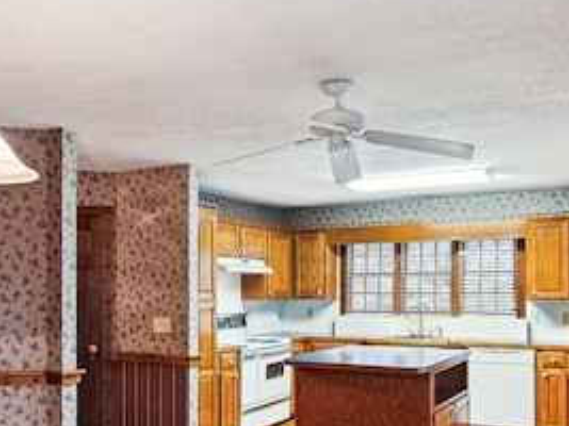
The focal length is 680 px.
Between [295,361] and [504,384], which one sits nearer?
[295,361]

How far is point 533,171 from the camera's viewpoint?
5730mm

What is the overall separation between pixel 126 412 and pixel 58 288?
1887 millimetres

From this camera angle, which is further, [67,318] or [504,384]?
[504,384]

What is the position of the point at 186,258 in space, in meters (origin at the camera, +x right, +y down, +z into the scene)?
(-0.79, 0.38, 5.38)

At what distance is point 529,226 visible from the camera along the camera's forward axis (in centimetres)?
649

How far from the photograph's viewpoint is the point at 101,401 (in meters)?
5.60

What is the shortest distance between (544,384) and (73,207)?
444 cm

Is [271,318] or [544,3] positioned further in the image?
[271,318]

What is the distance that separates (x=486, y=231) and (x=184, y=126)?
3.73 m

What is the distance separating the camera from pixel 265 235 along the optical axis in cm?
724

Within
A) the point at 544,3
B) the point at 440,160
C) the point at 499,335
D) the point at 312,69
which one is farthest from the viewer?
the point at 499,335

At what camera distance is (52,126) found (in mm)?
4189

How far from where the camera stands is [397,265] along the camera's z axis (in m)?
7.48

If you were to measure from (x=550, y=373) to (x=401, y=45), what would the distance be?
4.33 meters

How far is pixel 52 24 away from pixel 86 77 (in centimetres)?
62

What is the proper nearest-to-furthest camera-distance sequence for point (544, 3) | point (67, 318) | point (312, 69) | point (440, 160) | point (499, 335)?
point (544, 3) → point (312, 69) → point (67, 318) → point (440, 160) → point (499, 335)

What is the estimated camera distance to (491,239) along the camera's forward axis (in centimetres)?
690

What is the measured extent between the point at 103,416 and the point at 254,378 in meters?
1.50

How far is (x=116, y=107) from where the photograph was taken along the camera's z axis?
379 cm

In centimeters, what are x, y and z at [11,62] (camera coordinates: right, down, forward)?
(-122, -66, 307)

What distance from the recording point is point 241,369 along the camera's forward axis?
6.18m

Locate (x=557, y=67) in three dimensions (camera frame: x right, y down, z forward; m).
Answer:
(1.23, -0.64, 3.18)
